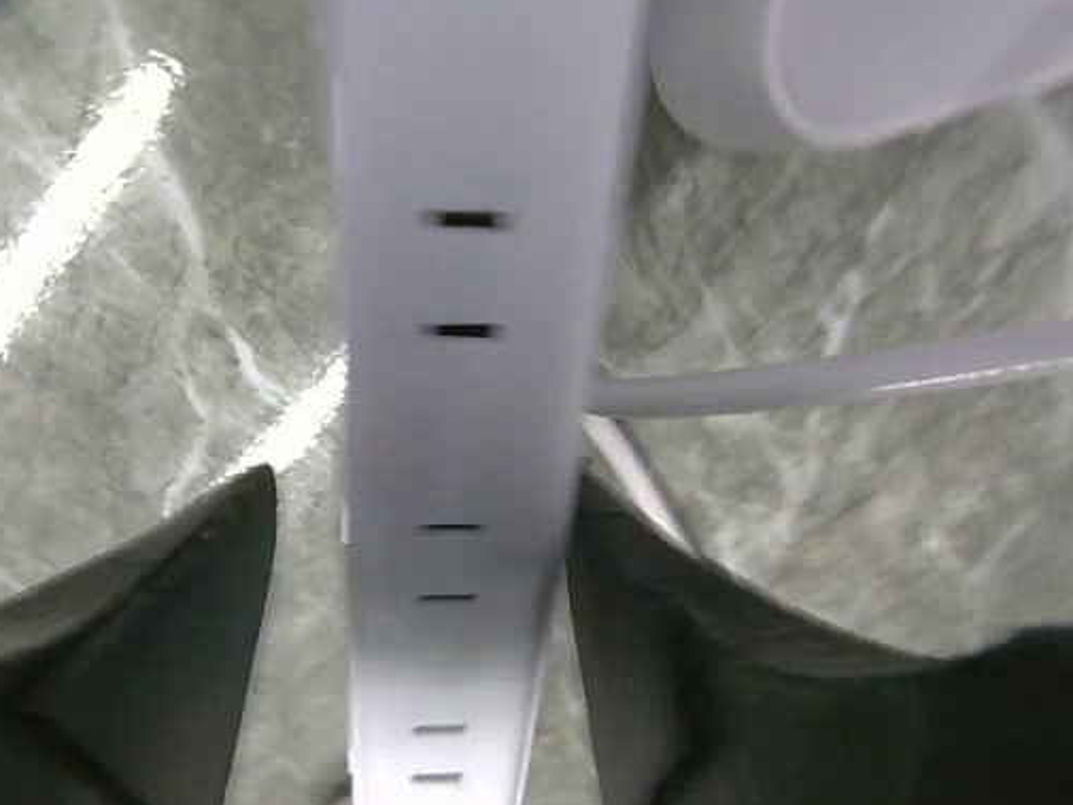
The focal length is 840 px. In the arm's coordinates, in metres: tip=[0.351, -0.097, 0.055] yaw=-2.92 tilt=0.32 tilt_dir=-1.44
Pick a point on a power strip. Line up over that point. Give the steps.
Power strip: pixel (487, 1)
Going straight down, the gripper lands at: (415, 488)
Gap right in the picture ≈ 0.010 m
Gap up in the picture ≈ 0.084 m
Picture right, in the arm's axes = (cos(yaw), sin(yaw)) = (cos(-2.92), sin(-2.92)) = (-0.976, -0.220)
Picture up, in the arm's axes = (-sin(yaw), cos(yaw)) = (0.220, -0.976)
Move = gap right × picture right + gap up × picture up = 0.010 × (-0.976, -0.220) + 0.084 × (0.220, -0.976) = (0.009, -0.084) m
Target = tip + move = (0.351, -0.097) + (0.009, -0.084) = (0.360, -0.181) m
Distance to move = √(0.009² + (-0.084)²) = 0.084 m
Lined up before moving (within 0.02 m)? 0.084 ≥ 0.02, so no
